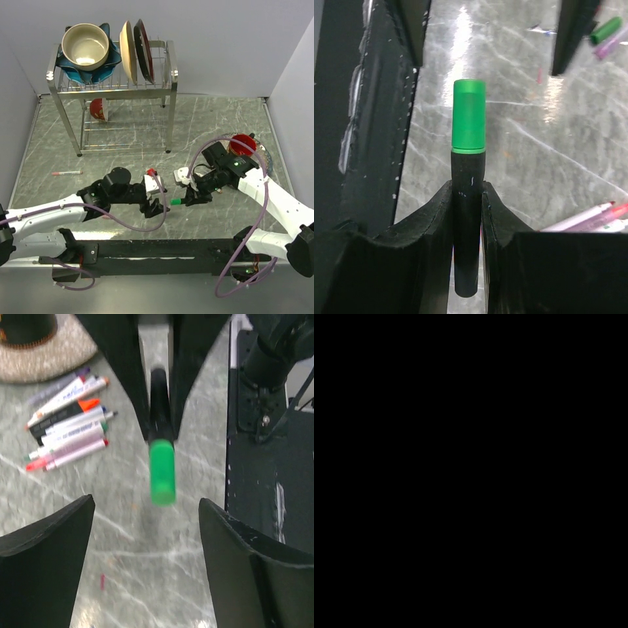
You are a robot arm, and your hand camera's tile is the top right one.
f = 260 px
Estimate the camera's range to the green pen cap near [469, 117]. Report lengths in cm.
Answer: The camera is separated from the green pen cap near [469, 117] by 11.3 cm.
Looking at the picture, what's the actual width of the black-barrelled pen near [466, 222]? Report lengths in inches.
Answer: The span of the black-barrelled pen near [466, 222] from edge to edge is 0.5 in.
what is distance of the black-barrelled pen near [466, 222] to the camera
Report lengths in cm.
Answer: From where the picture was taken, the black-barrelled pen near [466, 222] is about 11.8 cm away.
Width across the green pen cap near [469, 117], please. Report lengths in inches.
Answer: The breadth of the green pen cap near [469, 117] is about 0.6 in.
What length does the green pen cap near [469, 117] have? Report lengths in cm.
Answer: Based on the photo, the length of the green pen cap near [469, 117] is estimated at 3.2 cm.
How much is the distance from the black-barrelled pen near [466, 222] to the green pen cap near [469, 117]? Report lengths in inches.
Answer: The distance separating the black-barrelled pen near [466, 222] and the green pen cap near [469, 117] is roughly 1.9 in.
